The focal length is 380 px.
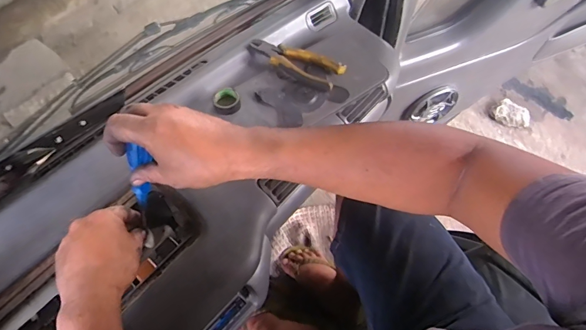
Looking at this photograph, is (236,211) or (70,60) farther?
(70,60)

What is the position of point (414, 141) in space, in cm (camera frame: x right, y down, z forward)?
(11.7, -2.3, 36.3)

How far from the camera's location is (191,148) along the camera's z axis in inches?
14.65

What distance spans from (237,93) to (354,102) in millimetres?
184

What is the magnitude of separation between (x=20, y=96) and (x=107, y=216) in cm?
191.5

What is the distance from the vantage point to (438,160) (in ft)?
1.18

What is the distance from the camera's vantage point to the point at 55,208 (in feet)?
1.71

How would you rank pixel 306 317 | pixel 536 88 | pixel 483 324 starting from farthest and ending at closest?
1. pixel 536 88
2. pixel 306 317
3. pixel 483 324

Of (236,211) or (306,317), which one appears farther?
(306,317)

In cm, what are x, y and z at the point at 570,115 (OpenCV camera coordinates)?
(162.1, -28.6, 221.3)

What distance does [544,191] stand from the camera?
0.29 metres

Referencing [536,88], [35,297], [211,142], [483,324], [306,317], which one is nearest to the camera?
[211,142]

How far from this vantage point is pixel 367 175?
37.7 cm

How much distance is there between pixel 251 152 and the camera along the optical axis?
37.7cm

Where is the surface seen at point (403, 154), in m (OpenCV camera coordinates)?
(0.106, -0.010, 0.362)

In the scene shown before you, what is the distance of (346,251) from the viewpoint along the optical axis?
683 millimetres

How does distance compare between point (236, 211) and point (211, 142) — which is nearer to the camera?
point (211, 142)

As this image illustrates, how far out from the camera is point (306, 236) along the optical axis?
1.12m

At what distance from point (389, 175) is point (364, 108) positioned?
0.26 meters

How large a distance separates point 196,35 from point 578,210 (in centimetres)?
62.0

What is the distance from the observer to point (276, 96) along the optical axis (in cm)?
58.5

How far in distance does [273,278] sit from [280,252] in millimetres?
76

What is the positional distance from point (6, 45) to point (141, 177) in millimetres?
2351
